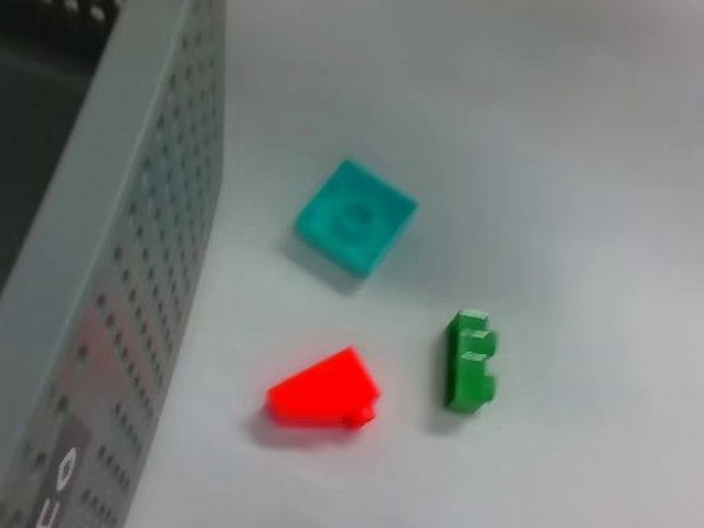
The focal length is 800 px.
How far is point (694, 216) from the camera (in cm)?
30.0
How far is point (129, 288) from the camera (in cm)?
17.4
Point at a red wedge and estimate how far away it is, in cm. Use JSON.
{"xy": [324, 390], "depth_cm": 25.5}
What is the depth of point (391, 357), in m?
0.276
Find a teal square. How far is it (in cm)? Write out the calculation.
Location: (357, 220)
Opposite edges: (327, 257), (379, 179)
Size in pixels = √((379 - 327)² + (257 - 179)²) = 94 px
Real size ≈ 3.3 cm
Distance = focal length · real size / size in pixels = 800 · 3.3 / 94 = 28.1 cm
